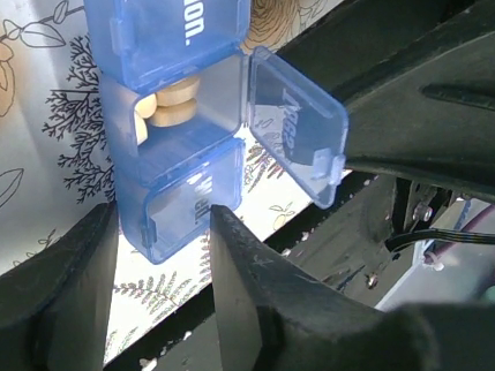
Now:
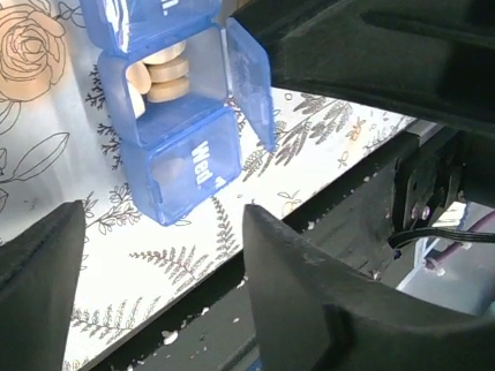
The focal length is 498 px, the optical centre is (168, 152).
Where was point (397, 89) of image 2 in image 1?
moved
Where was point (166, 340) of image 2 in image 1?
[144, 369]
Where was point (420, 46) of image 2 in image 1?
moved
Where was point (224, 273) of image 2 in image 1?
[207, 294]
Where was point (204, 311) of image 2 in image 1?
[187, 336]
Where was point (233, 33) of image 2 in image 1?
moved
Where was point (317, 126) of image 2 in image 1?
hidden
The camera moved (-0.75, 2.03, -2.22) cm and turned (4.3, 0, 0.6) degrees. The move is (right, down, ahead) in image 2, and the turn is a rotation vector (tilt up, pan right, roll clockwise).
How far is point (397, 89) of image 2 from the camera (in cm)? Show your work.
Match in image 1: it moved, so can't triangulate
Depth by eye ≈ 14.5 cm
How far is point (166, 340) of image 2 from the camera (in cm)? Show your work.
Match in image 1: (144, 369)
Lens distortion: small
With the camera's turn undone = (144, 369) rotated by (-4.3, 0, -0.6) degrees = (146, 415)
Shift in y = 415 - 340 = 75 px
Pixels from centre = 415 - 152 = 263 px
Depth = (focal length × move down - pixels from centre × move ahead) / shift = (498 × 2.03 - 263 × (-2.22)) / 75 = (1010.94 - (-583.86)) / 75 = 1594.8 / 75 = 21.3 cm
